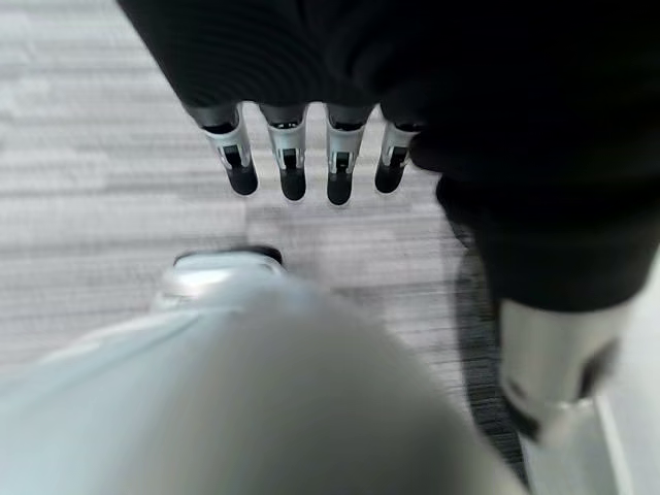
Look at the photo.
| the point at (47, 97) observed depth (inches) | 25.0 |
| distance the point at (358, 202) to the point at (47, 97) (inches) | 25.6 |
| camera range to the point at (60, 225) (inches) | 22.0 |
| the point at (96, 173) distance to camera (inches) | 23.4 |
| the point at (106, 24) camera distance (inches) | 27.9 |
